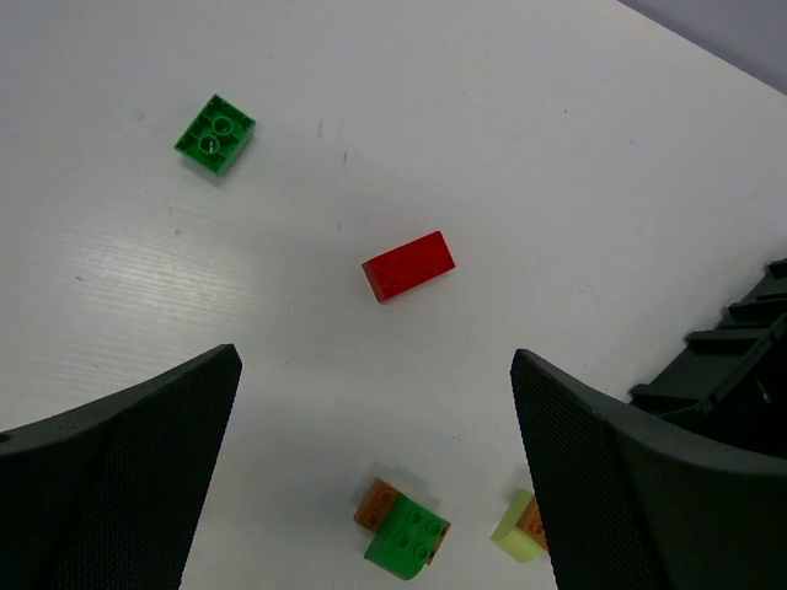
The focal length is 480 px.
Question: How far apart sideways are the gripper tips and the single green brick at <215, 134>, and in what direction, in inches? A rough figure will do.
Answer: Probably 4 in to the left.

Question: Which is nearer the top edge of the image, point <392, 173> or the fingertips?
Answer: Point <392, 173> is nearer the top of the image than the fingertips.

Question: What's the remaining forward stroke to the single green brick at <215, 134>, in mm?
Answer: Roughly 201 mm ahead of the tips.

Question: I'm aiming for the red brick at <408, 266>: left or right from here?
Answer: That's right.

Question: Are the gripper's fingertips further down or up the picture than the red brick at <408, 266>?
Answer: The gripper's fingertips are further down in the picture.

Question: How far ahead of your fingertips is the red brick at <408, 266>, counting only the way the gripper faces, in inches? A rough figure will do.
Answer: Close to 6 in.

